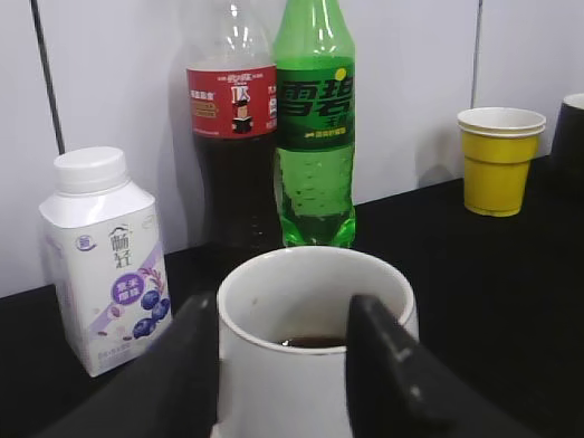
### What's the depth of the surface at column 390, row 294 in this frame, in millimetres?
Estimated at 236 millimetres.

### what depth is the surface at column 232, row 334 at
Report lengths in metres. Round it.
The camera is 0.21 metres from the surface at column 232, row 334.

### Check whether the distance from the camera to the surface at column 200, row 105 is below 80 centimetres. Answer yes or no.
Yes

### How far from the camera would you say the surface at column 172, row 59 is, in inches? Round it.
It's roughly 16 inches from the lens.

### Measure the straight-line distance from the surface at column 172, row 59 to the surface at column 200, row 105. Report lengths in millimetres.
I get 66 millimetres.

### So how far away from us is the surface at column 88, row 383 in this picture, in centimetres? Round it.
31 centimetres from the camera.

